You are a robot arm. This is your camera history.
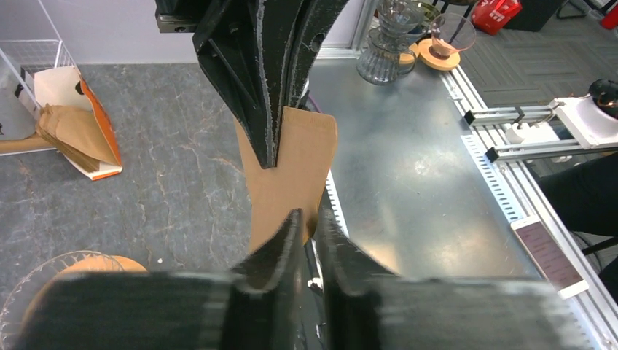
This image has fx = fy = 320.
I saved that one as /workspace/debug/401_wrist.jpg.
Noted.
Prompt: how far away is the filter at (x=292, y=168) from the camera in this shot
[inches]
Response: Approx. 6.7 inches.

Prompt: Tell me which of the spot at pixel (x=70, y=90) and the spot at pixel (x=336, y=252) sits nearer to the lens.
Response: The spot at pixel (x=336, y=252).

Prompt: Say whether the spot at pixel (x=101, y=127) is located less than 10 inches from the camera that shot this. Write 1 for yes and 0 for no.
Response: 0

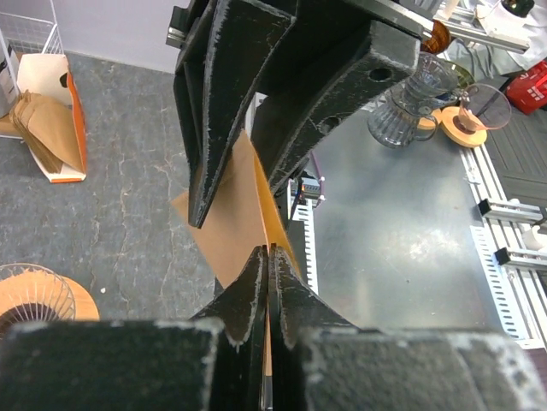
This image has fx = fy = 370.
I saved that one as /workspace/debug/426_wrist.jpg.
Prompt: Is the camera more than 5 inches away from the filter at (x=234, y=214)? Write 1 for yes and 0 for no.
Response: 1

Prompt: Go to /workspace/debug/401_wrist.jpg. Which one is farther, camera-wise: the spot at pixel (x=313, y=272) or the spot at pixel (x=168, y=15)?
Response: The spot at pixel (x=313, y=272).

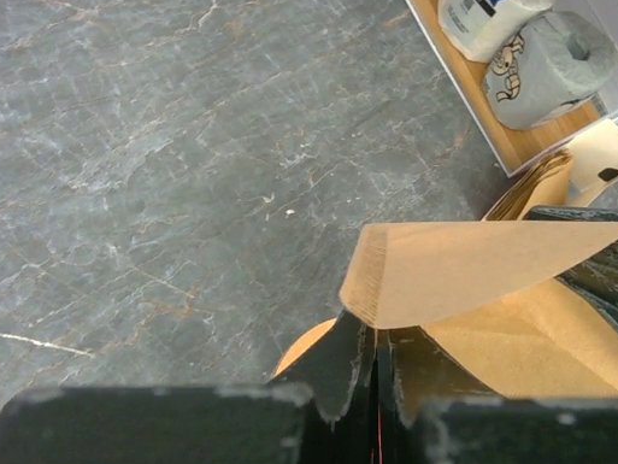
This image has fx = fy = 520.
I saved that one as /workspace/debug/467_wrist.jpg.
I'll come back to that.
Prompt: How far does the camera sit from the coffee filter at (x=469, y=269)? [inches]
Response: Approx. 4.8 inches.

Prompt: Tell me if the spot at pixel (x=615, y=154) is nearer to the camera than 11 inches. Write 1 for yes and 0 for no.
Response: 0

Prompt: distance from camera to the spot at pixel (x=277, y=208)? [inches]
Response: Approx. 20.7 inches.

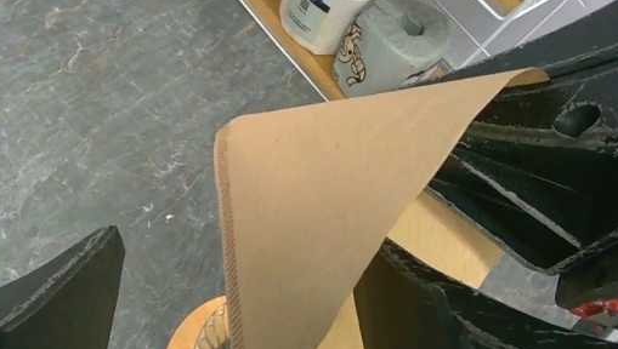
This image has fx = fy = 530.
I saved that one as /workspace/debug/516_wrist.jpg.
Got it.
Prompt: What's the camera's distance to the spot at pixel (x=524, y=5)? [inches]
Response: Approx. 19.2 inches.

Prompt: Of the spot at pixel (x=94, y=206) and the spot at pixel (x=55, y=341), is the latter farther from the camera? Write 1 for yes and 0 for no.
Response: 0

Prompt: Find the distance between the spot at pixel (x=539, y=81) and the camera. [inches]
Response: Approx. 5.3 inches.

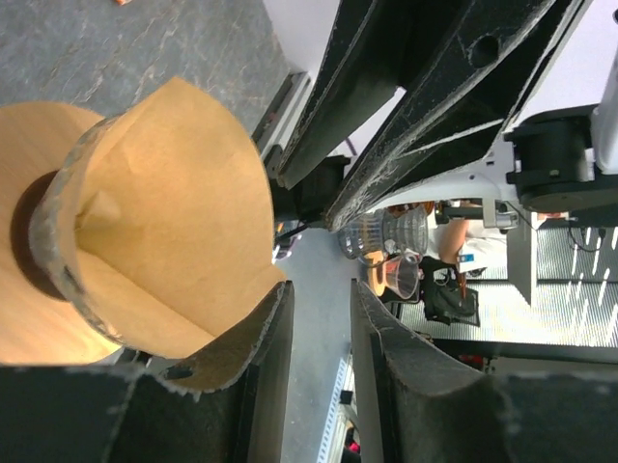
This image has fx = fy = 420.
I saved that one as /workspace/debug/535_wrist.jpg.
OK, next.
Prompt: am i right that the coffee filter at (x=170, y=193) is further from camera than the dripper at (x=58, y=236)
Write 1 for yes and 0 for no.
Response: 1

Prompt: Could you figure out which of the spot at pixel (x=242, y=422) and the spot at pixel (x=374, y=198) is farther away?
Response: The spot at pixel (x=374, y=198).

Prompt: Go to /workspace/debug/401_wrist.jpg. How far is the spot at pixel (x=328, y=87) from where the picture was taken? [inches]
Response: Approx. 29.7 inches.

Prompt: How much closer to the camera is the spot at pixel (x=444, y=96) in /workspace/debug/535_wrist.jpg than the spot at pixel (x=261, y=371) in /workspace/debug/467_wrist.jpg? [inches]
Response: 13.5 inches.

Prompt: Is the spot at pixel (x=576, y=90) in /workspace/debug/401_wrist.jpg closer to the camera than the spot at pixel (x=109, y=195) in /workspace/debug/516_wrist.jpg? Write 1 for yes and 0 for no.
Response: 0

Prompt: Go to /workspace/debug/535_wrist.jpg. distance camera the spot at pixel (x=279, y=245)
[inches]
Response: Approx. 25.7 inches.

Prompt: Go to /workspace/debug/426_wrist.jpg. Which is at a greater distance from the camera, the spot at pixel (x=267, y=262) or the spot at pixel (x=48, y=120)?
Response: The spot at pixel (x=48, y=120).

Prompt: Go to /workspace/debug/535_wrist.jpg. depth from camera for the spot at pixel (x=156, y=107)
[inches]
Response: Approx. 6.3 inches.

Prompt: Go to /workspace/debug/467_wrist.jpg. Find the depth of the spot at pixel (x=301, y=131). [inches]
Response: Approx. 21.9 inches.

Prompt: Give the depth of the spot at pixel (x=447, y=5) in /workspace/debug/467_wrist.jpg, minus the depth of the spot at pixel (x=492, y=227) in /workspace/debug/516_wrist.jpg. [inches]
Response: 17.4 inches.

